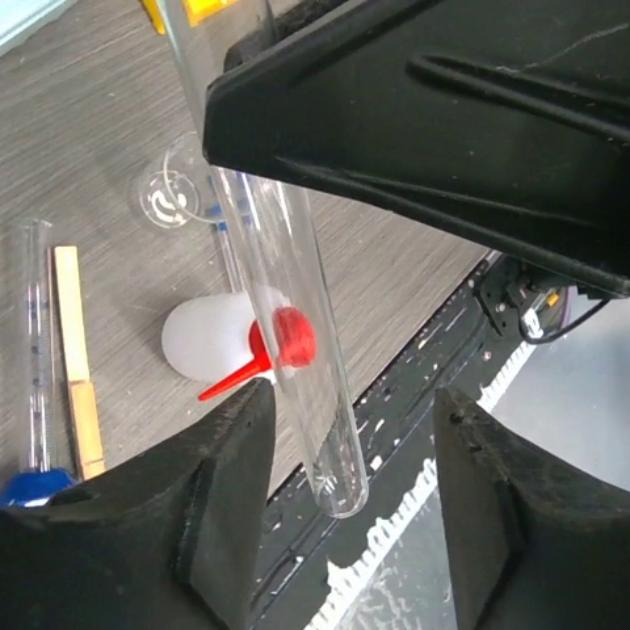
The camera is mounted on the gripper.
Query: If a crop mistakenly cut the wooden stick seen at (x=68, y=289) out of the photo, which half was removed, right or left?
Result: left
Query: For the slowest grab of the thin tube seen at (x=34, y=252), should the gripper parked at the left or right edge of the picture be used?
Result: right
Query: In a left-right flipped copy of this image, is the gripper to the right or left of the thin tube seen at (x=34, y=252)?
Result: left
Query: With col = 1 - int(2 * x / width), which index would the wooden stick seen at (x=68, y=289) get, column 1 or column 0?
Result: column 1
